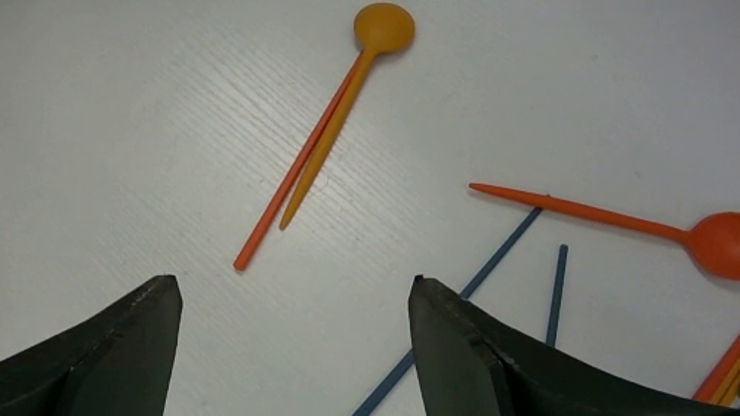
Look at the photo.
Query: Sweeping the orange stick near (284, 188) farther from the orange spoon near (728, 243): fingers go on which side of the orange stick near (284, 188), right or left, in the camera view?
Result: right
Query: If the robot visits the orange spoon near (728, 243) first and then the orange stick near (284, 188), which way does it travel between them, left or right?
Result: left
